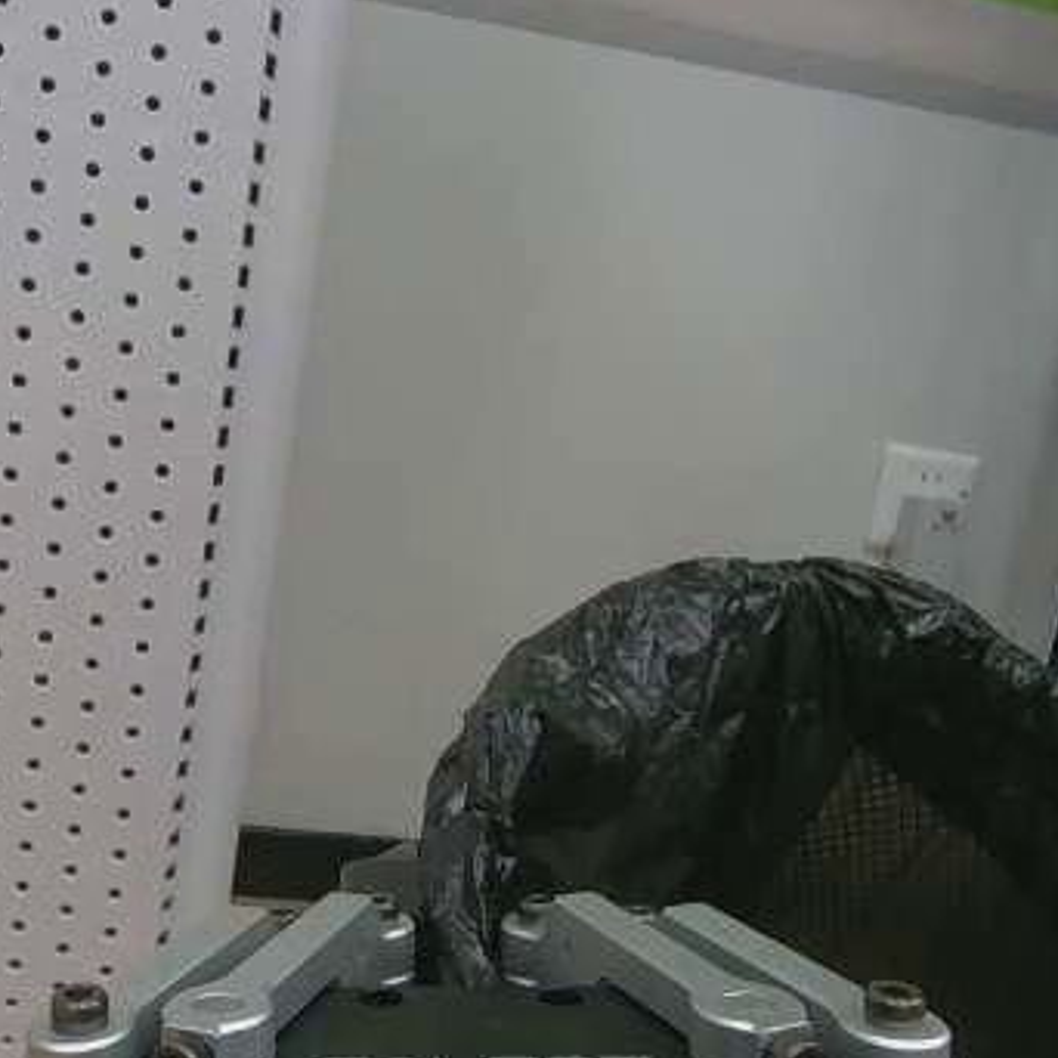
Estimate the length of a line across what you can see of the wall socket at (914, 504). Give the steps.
Physical size ≈ 7.0 cm
Opposite edges: (877, 496), (968, 517)
Size in the image = √((968 - 877)² + (517 - 496)²) = 93 px
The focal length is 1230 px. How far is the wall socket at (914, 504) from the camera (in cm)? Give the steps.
Distance from the camera = focal length × physical size / size in the image = 1230 × 7.0 / 93 = 92.6 cm
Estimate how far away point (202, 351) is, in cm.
41.7
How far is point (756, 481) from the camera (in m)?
0.972
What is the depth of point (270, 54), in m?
0.408
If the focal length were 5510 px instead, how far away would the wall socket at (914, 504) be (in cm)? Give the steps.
Distance from the camera = focal length × physical size / size in the image = 5510 × 7.0 / 93 = 414.7 cm
